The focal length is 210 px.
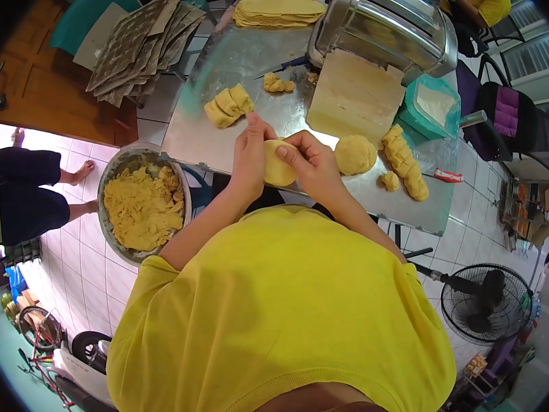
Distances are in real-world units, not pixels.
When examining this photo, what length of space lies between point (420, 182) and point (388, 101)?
0.604 ft

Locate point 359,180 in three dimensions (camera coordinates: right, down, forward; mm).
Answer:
(170, -51, 400)

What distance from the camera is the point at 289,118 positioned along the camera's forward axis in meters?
0.389

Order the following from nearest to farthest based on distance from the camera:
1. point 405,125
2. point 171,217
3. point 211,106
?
point 211,106, point 405,125, point 171,217

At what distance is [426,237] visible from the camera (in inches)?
42.00

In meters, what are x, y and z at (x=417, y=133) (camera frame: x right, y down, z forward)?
(0.337, -0.174, 0.396)

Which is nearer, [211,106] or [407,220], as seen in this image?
[211,106]

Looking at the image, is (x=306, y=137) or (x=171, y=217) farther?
(x=171, y=217)

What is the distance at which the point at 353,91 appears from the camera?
0.340m

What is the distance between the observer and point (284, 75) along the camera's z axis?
21.57 inches

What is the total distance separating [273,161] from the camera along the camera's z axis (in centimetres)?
29.0

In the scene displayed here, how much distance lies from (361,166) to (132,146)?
69.0 centimetres

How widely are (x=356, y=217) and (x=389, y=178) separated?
0.506 ft

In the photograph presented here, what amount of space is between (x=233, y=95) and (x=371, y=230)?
0.327 metres

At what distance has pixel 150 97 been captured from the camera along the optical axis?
3.113 feet

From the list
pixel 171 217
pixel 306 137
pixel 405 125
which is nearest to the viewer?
pixel 306 137

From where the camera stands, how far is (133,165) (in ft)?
2.088

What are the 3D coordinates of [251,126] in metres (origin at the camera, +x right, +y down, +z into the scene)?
(-0.029, -0.098, 0.246)

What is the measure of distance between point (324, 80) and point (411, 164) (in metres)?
0.247

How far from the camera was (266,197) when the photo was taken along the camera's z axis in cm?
90.8

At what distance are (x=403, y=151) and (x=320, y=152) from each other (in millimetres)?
232

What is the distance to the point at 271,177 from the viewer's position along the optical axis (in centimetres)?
30.5

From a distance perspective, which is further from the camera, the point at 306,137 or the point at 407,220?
the point at 407,220
